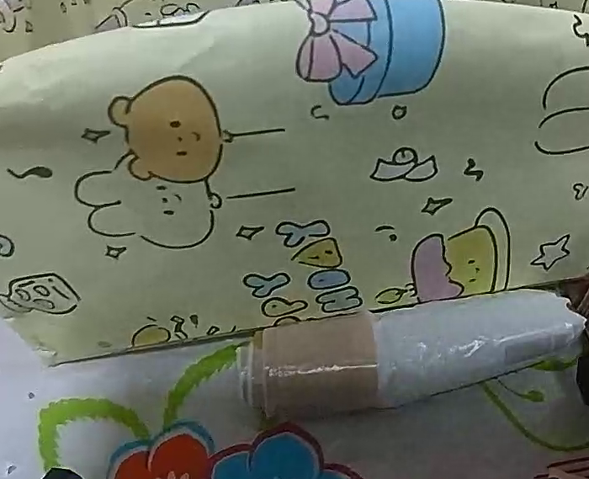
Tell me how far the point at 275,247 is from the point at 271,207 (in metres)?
0.014

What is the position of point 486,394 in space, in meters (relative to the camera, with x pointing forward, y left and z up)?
(0.137, -0.056, -0.043)

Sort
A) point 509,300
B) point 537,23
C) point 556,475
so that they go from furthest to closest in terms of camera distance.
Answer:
point 509,300 > point 556,475 > point 537,23

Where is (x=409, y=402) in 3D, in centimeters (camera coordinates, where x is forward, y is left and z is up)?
(13.3, -3.1, -4.4)

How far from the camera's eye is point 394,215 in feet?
0.399

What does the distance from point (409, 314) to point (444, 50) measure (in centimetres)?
7.6

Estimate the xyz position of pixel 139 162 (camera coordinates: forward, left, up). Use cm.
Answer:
(9.8, 3.0, 1.6)

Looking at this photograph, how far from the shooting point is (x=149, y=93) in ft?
0.283

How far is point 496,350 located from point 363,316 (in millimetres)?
38

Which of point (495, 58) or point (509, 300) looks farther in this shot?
point (509, 300)

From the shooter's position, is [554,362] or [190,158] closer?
[190,158]

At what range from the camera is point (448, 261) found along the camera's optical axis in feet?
0.450

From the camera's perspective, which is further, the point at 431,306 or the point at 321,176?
the point at 431,306

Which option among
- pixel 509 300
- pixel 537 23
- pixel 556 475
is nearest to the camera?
pixel 537 23

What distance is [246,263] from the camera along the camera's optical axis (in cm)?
12.5

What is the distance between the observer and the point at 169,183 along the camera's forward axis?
0.103 m

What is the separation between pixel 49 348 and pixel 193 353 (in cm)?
4.4

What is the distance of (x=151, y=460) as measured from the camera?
5.01 inches

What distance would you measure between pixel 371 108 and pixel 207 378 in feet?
0.296

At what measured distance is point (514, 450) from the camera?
124 mm

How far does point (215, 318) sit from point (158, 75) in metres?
0.075

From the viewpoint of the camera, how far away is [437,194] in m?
0.119

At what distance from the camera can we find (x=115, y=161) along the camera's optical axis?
0.096 metres
